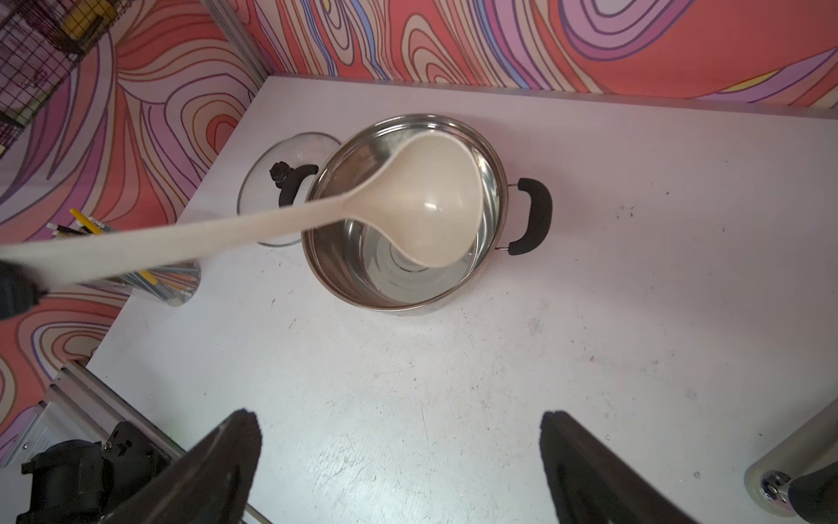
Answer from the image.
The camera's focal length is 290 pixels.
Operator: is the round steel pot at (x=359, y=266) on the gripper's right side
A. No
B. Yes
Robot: A
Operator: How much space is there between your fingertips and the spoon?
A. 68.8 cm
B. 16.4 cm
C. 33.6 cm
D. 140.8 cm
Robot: B
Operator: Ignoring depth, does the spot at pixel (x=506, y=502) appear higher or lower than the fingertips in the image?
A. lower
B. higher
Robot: A
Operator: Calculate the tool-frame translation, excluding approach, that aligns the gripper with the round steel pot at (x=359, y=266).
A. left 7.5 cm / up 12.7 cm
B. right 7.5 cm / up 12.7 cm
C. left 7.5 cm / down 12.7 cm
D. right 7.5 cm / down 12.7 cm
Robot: C
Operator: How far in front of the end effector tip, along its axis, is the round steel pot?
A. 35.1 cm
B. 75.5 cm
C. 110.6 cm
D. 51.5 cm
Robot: A
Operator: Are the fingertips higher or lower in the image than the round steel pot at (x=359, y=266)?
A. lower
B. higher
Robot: A
